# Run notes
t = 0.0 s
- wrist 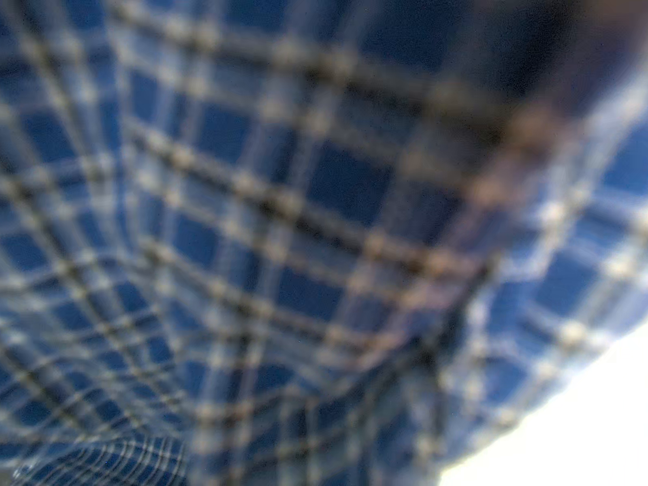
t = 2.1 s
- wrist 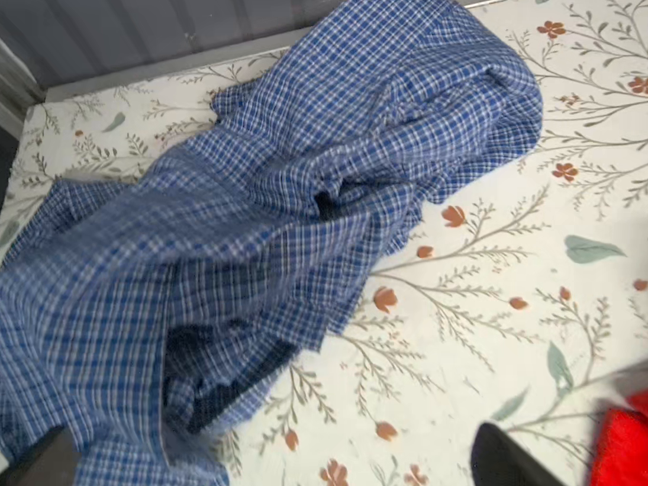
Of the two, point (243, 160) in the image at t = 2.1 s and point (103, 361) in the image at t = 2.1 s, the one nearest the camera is point (103, 361) in the image at t = 2.1 s.
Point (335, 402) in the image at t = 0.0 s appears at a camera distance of 7.3 cm.
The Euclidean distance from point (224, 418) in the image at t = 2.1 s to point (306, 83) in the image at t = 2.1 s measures 19.1 cm.
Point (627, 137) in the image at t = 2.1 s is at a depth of 30.2 cm.
